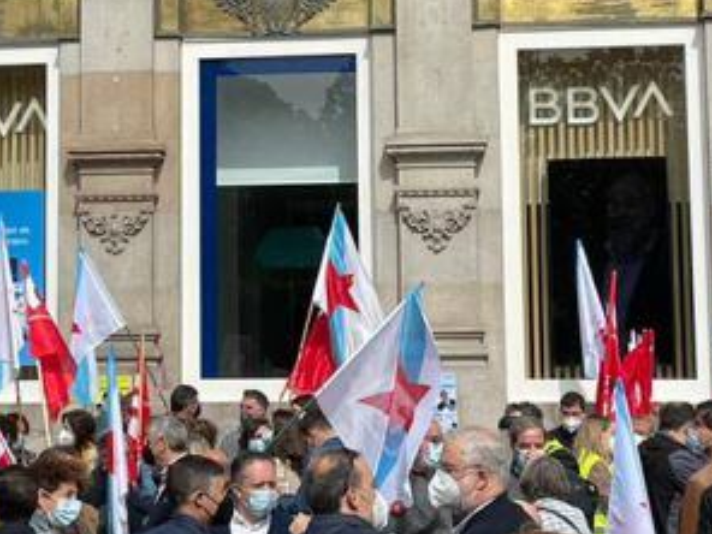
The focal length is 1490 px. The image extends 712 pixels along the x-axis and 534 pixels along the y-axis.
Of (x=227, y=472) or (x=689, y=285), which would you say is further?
(x=689, y=285)

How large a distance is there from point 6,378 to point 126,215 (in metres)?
6.23

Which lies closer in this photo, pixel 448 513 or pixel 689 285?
pixel 448 513

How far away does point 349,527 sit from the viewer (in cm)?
565

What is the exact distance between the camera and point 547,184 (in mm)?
15759

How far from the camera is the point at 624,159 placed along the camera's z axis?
1578 centimetres

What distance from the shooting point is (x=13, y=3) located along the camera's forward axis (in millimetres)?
15865

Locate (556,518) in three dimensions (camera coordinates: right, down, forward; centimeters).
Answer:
(83, 105, 623)

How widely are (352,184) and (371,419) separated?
8.15 meters

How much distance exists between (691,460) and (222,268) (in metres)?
6.66

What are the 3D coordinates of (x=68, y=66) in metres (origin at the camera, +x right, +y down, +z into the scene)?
(-3.04, -2.11, 15.69)

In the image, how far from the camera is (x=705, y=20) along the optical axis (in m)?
15.5

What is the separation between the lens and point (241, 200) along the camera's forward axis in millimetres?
15927

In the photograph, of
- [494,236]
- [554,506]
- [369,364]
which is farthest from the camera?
[494,236]

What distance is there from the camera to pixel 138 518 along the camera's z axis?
33.4 ft

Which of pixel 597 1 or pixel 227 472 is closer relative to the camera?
pixel 227 472

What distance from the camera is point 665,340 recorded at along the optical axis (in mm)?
15335

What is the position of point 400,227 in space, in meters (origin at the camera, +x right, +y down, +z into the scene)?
(0.43, -0.39, 15.14)

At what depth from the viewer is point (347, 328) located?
11199mm

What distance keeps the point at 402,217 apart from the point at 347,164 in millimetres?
1099

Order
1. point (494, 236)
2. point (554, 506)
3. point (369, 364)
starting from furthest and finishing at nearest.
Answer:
1. point (494, 236)
2. point (369, 364)
3. point (554, 506)

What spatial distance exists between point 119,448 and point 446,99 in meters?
8.11

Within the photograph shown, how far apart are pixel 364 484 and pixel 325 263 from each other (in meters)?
4.97
